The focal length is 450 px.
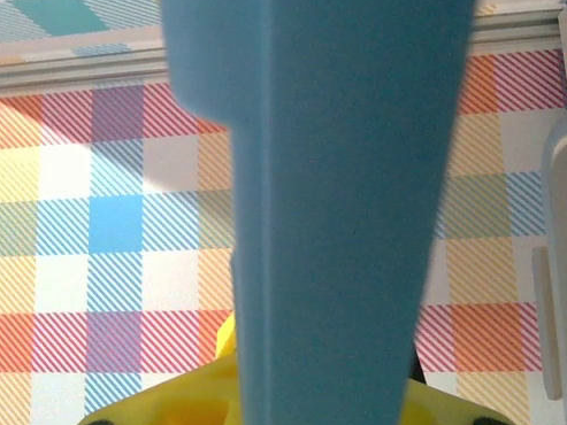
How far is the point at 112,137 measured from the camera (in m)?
0.705

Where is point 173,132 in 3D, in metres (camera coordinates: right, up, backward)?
(-0.169, 0.123, -0.690)

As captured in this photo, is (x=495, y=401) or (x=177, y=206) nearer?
(x=495, y=401)

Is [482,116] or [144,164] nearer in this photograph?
[482,116]

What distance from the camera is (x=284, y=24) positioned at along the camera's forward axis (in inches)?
1.51

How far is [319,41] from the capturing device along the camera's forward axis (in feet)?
0.126

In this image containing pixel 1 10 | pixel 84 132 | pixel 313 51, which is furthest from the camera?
pixel 84 132

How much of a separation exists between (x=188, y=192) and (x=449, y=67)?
2.157 ft

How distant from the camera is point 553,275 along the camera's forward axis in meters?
0.265

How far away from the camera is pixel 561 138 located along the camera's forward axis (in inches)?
9.68

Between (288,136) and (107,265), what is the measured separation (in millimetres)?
702

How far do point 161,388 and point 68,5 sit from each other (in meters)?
0.622

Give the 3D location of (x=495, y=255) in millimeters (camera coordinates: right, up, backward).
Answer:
(284, -58, -603)

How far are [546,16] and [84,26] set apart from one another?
2.073ft

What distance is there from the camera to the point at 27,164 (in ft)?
2.367

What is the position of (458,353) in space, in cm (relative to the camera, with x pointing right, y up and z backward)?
(23.0, -18.5, -59.4)

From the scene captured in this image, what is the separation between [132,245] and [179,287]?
0.323 ft

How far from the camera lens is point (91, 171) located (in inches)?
27.73

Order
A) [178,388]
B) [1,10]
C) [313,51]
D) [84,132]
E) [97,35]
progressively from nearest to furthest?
[313,51] < [178,388] < [1,10] < [97,35] < [84,132]

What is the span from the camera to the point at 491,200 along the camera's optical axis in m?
0.612

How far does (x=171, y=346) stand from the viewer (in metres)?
0.658

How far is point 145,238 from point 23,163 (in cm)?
24.5

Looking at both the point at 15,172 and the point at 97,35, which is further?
the point at 15,172
